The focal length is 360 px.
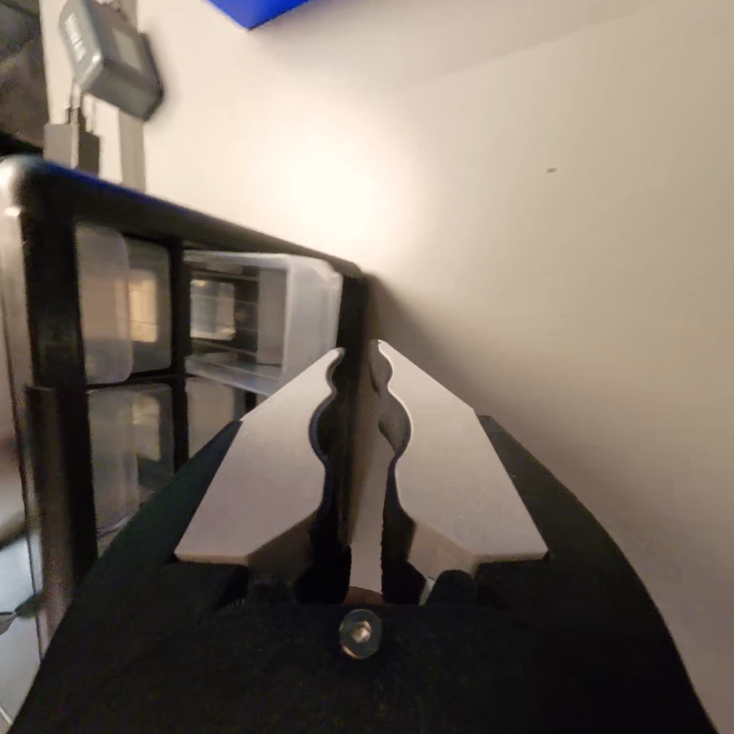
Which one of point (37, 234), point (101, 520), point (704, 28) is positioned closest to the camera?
point (37, 234)

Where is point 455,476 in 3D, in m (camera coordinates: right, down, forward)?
(0.019, 0.024, 0.078)

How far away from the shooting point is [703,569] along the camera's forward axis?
0.21 metres

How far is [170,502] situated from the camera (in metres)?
0.07

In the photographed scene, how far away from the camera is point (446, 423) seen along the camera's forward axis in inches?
3.67

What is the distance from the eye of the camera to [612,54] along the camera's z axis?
0.21 m

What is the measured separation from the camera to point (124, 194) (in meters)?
0.13

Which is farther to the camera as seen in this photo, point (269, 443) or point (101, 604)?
point (269, 443)

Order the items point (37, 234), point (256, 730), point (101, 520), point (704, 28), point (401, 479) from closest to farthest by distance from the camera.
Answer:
point (256, 730) → point (401, 479) → point (37, 234) → point (101, 520) → point (704, 28)

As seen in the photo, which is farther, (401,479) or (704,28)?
(704,28)

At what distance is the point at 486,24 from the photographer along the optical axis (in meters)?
0.24

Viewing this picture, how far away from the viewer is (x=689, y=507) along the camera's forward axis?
0.21 m

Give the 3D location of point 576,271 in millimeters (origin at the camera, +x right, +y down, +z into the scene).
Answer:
(127, -56, 229)

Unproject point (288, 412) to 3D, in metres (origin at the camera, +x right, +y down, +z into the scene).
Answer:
(-0.021, 0.013, 0.097)

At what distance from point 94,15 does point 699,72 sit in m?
0.46

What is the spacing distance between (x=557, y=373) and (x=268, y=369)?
0.18 m

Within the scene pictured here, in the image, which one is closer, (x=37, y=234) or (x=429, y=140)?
(x=37, y=234)

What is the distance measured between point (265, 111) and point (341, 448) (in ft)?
0.96

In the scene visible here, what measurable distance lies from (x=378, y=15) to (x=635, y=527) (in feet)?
1.26

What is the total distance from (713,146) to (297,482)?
26.5 centimetres

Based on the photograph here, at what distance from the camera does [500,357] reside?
0.25 metres

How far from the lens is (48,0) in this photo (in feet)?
1.49

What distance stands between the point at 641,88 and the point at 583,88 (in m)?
0.03
